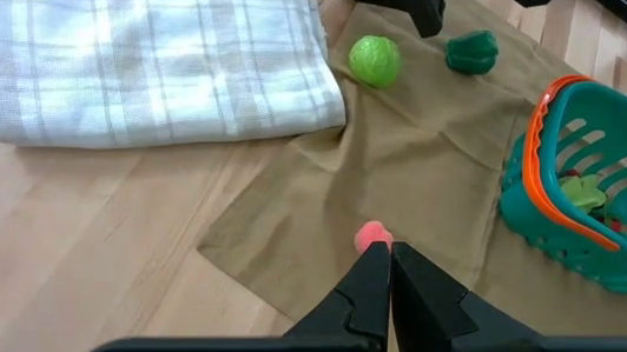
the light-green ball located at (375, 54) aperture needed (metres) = 0.049
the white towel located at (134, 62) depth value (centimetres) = 29.2
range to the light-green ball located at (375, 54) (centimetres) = 35.8
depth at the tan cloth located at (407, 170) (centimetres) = 37.3
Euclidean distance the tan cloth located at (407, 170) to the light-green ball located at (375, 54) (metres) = 0.113
